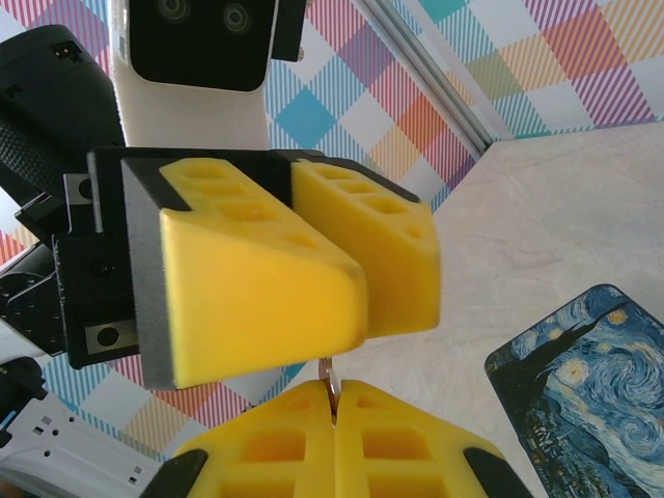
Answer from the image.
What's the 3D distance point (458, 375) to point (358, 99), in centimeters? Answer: Approximately 54.3 cm.
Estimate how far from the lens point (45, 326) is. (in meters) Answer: Approximately 0.221 m.
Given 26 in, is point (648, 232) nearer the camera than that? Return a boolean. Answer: True
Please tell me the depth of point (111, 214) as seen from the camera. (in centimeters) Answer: Approximately 11.3 cm.
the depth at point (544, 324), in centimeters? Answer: Approximately 35.6 cm.
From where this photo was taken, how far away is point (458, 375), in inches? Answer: Approximately 19.1 in.
